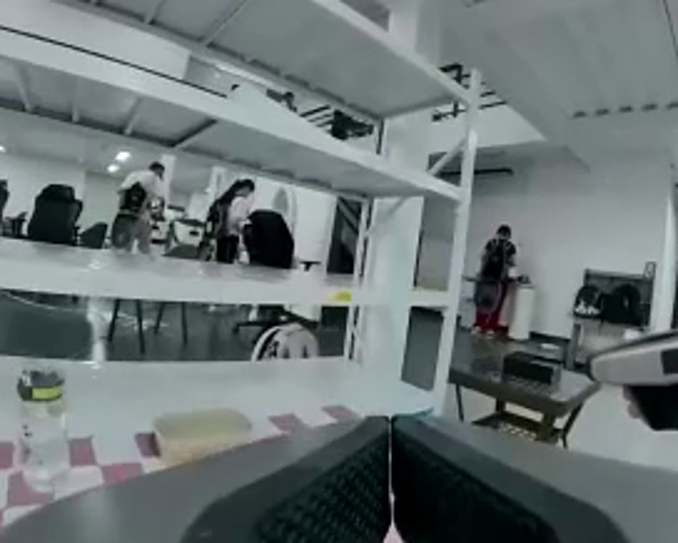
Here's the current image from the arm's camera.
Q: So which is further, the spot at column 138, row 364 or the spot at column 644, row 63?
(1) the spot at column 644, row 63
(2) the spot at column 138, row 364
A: 1
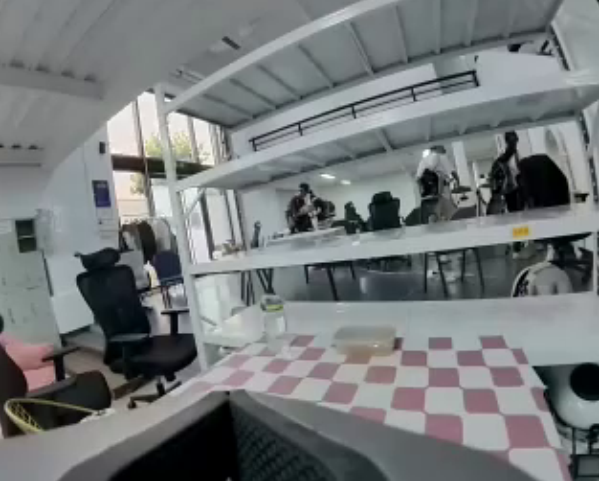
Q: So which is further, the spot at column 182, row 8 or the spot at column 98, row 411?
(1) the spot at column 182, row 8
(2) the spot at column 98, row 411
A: 1
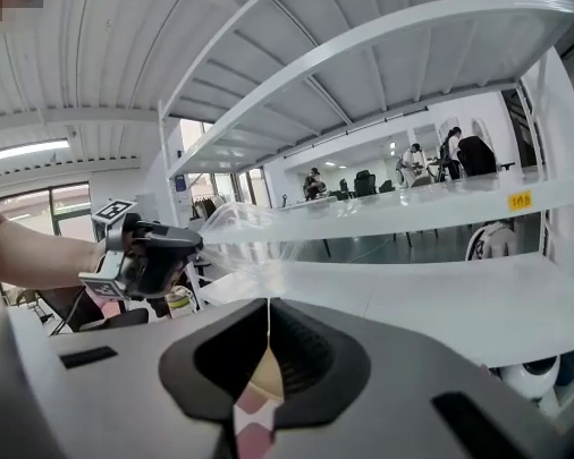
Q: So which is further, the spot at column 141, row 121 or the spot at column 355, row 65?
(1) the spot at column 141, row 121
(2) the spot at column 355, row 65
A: 1
